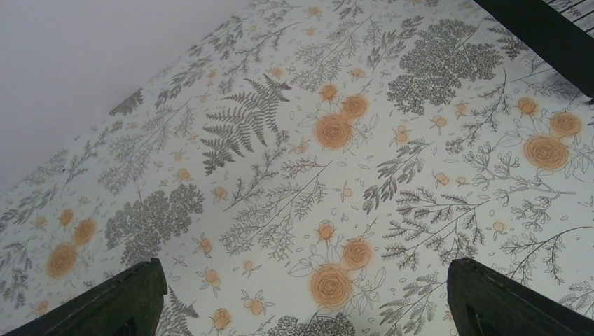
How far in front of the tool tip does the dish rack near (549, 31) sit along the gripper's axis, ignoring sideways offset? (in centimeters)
26.2cm
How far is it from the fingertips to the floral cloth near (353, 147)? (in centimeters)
26.7cm
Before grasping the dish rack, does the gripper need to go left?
No
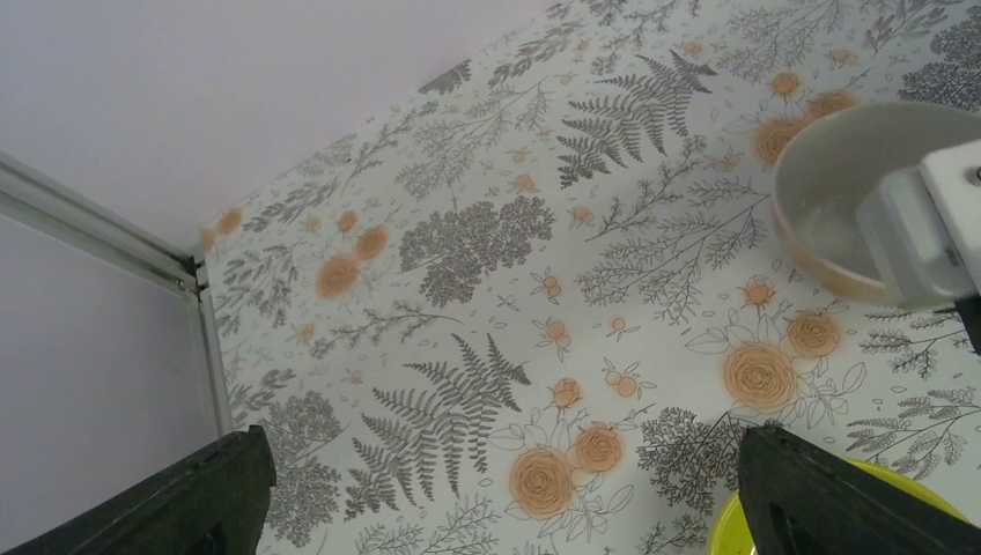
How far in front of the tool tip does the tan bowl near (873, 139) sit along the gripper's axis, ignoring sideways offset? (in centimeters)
22.2cm
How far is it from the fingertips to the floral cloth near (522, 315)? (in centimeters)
26.6cm
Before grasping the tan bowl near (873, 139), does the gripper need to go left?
No
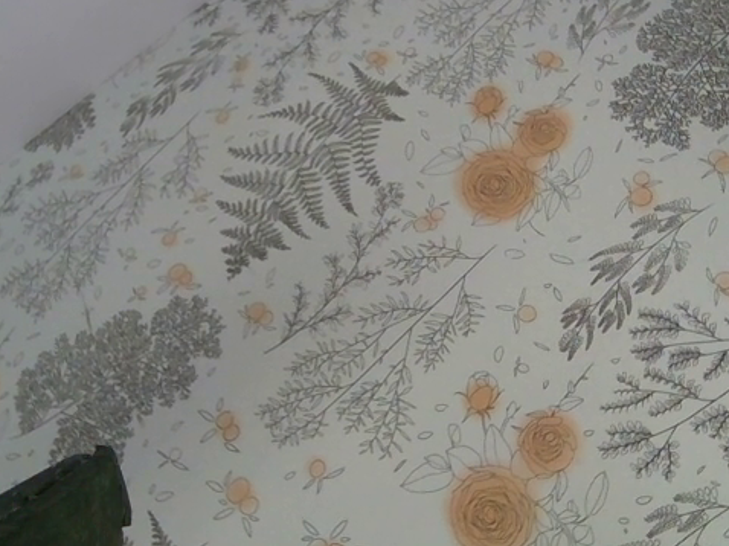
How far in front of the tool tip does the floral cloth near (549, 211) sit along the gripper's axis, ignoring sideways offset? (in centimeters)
26.3cm
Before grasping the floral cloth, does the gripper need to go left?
No
